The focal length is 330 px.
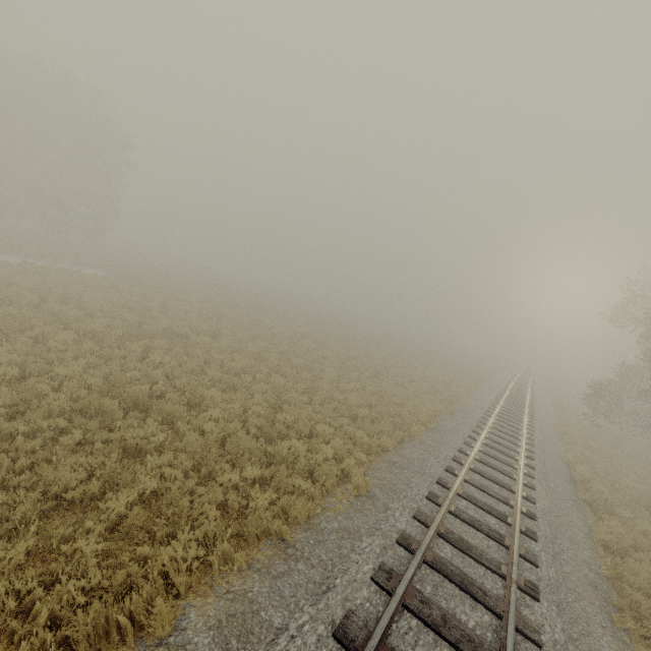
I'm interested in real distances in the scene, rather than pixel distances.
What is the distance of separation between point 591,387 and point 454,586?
24747mm

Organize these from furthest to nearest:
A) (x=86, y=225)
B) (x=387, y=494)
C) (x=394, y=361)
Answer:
(x=86, y=225)
(x=394, y=361)
(x=387, y=494)

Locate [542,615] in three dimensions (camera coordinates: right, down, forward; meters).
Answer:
(3.81, 5.09, 5.71)

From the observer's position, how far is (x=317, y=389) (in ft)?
50.4

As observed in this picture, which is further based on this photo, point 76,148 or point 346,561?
point 76,148

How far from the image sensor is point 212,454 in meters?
7.58

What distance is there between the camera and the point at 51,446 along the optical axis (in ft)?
22.4

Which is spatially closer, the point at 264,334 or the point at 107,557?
the point at 107,557

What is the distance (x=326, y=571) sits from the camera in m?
5.41

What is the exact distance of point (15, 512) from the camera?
5.02m

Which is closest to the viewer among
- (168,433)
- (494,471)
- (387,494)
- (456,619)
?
(456,619)

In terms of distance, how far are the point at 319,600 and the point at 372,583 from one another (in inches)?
38.9

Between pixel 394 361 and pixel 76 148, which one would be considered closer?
pixel 394 361

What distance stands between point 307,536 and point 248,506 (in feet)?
5.36

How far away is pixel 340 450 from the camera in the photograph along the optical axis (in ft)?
32.4

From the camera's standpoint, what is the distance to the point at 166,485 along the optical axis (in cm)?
662

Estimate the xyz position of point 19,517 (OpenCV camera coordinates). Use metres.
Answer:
(-4.70, 2.95, 5.01)

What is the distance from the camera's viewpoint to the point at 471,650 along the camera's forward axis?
4633 mm

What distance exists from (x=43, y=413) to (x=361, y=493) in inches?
299

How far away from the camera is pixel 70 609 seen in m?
4.10

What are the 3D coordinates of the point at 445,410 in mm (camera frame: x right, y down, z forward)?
(6420, 4562, 17484)

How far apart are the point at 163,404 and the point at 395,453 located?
7319 millimetres
